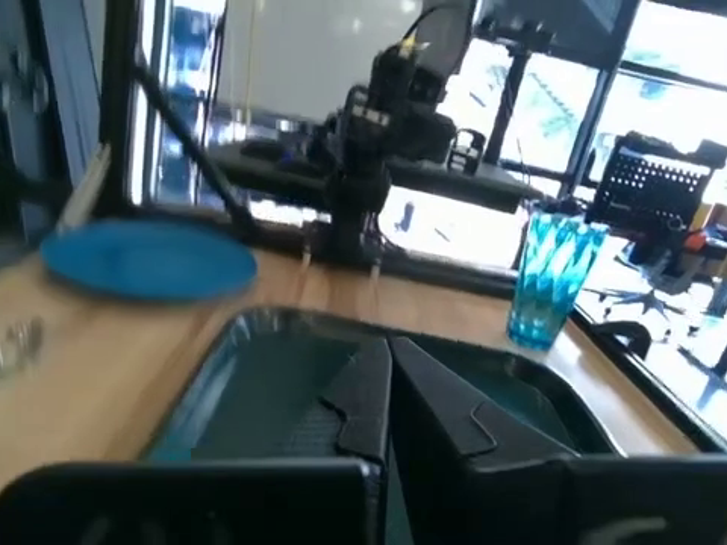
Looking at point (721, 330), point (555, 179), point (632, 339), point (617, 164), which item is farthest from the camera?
point (555, 179)

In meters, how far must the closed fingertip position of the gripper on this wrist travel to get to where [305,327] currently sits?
0.422

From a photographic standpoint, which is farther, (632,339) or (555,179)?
(555,179)

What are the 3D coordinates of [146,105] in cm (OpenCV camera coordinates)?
(-31.7, -24.4, 70.6)

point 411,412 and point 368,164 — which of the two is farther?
point 368,164

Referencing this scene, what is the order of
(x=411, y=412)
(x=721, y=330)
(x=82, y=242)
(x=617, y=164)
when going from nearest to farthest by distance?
(x=411, y=412) → (x=82, y=242) → (x=617, y=164) → (x=721, y=330)

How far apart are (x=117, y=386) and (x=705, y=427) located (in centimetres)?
54.5

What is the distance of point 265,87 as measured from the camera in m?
2.997

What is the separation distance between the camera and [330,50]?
2.887 meters

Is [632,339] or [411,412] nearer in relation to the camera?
[411,412]

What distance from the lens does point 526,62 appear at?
1.400m

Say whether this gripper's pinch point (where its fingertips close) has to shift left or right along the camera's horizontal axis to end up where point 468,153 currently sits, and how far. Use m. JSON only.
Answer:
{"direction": "right", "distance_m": 0.123}

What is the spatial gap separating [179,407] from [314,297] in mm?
291

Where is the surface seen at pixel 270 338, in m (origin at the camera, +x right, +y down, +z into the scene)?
(-0.095, 0.066, 0.498)

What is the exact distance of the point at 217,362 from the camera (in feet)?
1.394

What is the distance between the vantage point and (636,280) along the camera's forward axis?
3.425m

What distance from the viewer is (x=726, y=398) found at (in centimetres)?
269.6

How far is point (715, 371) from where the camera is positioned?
2.961m

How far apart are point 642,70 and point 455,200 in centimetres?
320.3

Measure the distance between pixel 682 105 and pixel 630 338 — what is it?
11.799ft

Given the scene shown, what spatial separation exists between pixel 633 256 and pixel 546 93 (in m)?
1.309

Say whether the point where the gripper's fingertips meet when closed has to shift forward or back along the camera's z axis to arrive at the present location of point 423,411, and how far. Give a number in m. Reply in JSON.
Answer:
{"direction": "back", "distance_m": 0.033}

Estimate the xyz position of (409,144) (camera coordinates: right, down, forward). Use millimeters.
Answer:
(53, -149, 580)

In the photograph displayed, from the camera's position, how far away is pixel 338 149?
2.312 feet

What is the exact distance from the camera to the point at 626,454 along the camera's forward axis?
0.446 meters

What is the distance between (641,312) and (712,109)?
59.51 inches

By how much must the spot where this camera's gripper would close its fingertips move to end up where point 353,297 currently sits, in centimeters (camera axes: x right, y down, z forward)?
(-2.0, 1.4, 54.7)
